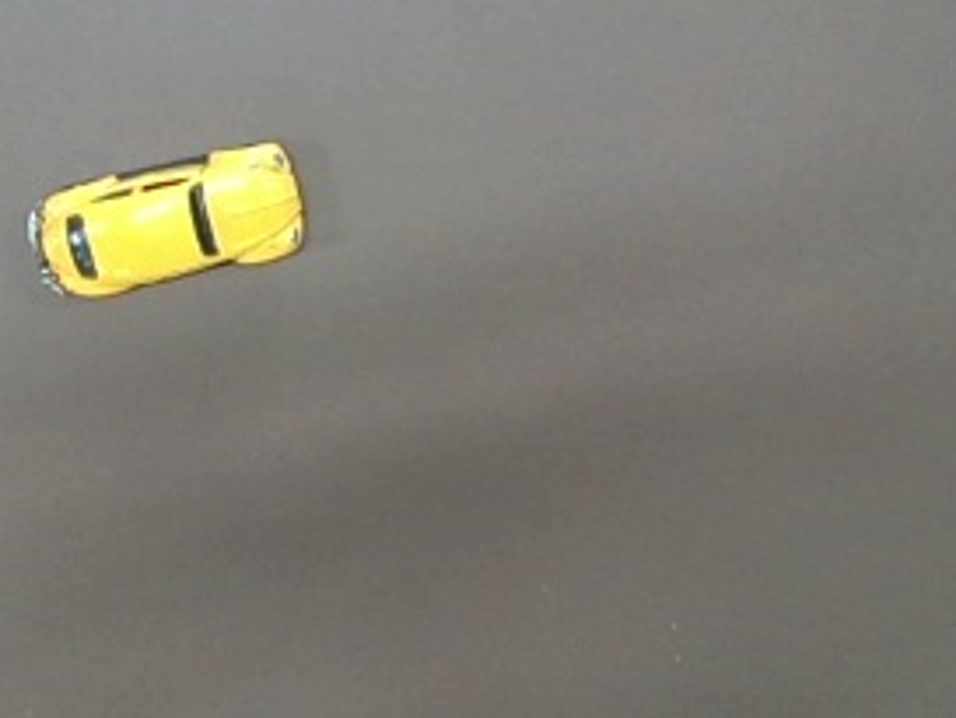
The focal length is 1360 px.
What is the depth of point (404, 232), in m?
0.567
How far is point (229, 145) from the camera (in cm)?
56.0
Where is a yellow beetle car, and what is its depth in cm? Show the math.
Pixel: (110, 236)
Endpoints: (35, 250), (299, 194)
Size in pixels = √((299 − 35)² + (250 − 194)²) = 270 px
Real size ≈ 10.8 cm
Depth = focal length × real size / size in pixels = 1360 × 10.8 / 270 = 54.4 cm
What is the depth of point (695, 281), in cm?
57.2
